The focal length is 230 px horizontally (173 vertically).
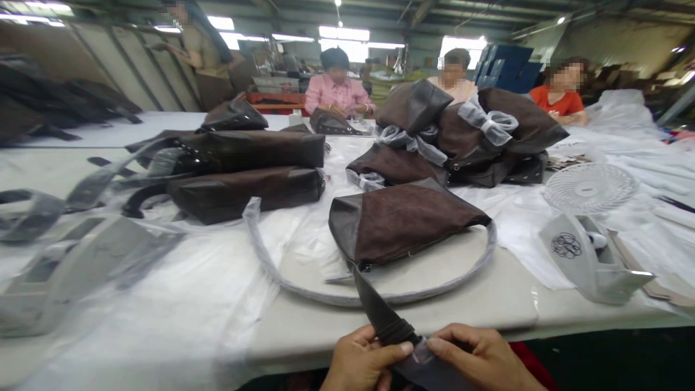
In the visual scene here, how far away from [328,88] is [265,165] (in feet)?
4.309

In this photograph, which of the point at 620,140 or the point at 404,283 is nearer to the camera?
the point at 404,283

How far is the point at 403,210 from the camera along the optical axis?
0.437m

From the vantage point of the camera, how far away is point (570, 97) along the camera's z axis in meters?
1.429

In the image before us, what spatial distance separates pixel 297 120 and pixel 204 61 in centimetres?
139.6

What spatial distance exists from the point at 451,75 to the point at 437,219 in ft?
5.128

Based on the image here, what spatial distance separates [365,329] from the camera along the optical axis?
28.0cm

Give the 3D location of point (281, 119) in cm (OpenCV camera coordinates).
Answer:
(-34.0, -53.5, 132.3)

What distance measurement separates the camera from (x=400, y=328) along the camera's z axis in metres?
0.264

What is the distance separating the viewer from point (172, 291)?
400mm

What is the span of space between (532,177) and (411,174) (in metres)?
0.433

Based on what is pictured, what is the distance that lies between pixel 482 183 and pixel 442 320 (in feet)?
1.765

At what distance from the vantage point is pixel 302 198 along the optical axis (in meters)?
0.609

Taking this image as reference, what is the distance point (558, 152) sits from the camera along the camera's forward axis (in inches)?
30.60

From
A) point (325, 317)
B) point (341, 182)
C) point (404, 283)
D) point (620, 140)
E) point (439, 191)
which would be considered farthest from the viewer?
point (620, 140)

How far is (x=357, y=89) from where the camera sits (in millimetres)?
1680

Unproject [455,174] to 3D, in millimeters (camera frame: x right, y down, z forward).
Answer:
(331, -85, 651)

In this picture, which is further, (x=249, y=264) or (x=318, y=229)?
(x=318, y=229)

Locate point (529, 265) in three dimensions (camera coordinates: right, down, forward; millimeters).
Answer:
(372, 190, 398)

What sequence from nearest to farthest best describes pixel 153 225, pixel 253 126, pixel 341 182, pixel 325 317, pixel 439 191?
pixel 325 317 < pixel 439 191 < pixel 153 225 < pixel 341 182 < pixel 253 126

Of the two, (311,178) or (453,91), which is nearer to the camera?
(311,178)

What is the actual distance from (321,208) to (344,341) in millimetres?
396

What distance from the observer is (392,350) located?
0.240 meters
